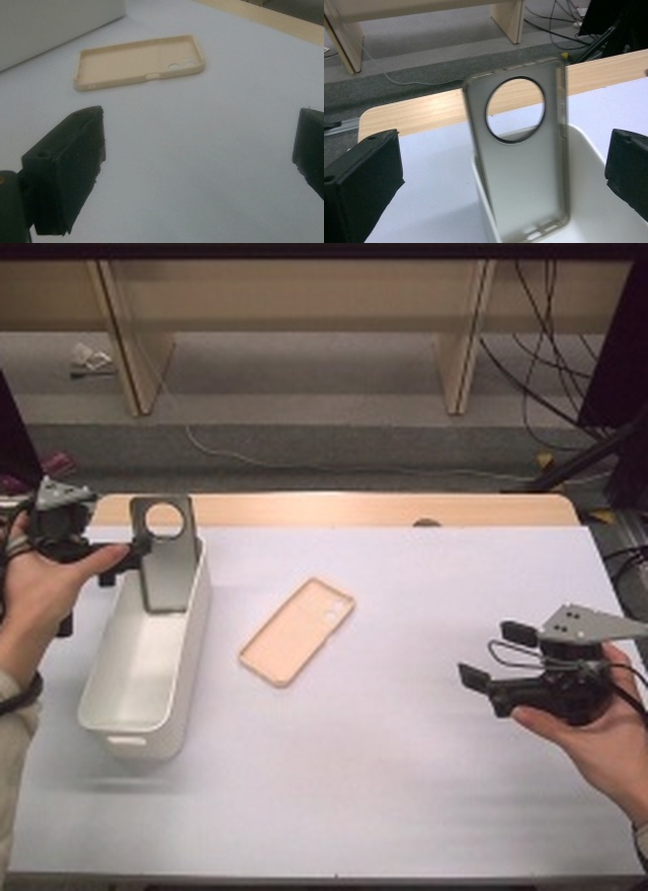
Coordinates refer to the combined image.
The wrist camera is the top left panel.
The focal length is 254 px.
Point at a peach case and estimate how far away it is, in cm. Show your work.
Location: (139, 62)
Endpoints: (76, 71), (200, 52)
Apparent size = √((200 − 76)² + (71 − 52)²) = 125 px
Real size ≈ 17.0 cm
Depth = focal length × real size / apparent size = 254 × 17.0 / 125 = 34.5 cm
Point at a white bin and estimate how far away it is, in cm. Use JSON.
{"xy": [28, 15], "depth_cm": 33.4}
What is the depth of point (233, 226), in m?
0.192
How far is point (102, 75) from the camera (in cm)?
33.0
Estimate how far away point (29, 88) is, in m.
0.322
